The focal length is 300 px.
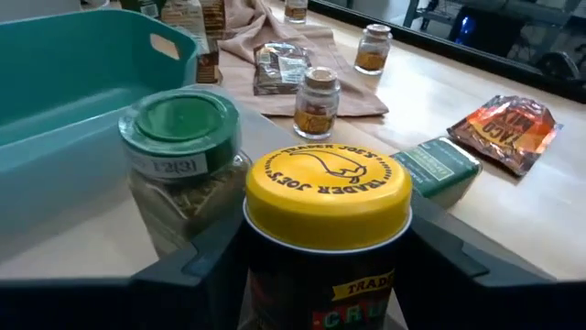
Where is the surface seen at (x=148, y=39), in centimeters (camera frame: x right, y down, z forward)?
(-13.7, -11.9, 28.2)

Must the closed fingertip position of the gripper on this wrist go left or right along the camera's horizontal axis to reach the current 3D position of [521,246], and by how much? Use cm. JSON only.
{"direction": "right", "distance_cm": 16.0}

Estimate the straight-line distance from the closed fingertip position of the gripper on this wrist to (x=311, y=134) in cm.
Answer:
18.7

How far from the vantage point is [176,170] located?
10.7 centimetres

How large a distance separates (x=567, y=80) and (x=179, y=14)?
1.650ft

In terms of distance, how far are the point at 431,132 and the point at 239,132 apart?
264 millimetres

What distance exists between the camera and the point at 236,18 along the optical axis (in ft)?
1.570

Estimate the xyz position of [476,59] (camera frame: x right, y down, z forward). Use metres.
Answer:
(0.287, -0.164, 0.461)

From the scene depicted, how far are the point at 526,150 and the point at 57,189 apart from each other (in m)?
0.398

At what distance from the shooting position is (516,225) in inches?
9.19

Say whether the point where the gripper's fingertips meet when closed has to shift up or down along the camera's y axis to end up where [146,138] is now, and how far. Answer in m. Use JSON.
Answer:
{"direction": "up", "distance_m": 0.028}

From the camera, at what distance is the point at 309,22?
563 millimetres

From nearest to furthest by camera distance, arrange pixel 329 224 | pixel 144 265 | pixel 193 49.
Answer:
pixel 329 224, pixel 144 265, pixel 193 49

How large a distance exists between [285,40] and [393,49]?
181mm

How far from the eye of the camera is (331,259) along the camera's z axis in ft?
0.238

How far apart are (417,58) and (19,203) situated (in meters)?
0.500

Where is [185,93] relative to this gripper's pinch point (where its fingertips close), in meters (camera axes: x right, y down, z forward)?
(-0.057, -0.049, 0.019)

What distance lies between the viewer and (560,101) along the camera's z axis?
398 mm

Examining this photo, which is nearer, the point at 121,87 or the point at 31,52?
the point at 31,52

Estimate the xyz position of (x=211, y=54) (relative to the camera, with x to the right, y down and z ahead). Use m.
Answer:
(-0.087, -0.117, 0.316)

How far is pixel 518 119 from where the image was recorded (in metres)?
0.318

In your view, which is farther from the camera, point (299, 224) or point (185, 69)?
point (185, 69)

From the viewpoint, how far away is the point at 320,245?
0.072 meters

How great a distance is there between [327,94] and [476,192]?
15.6 cm

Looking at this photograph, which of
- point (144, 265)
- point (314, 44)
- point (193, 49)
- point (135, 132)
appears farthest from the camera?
point (314, 44)

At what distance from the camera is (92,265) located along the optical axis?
7.44 inches
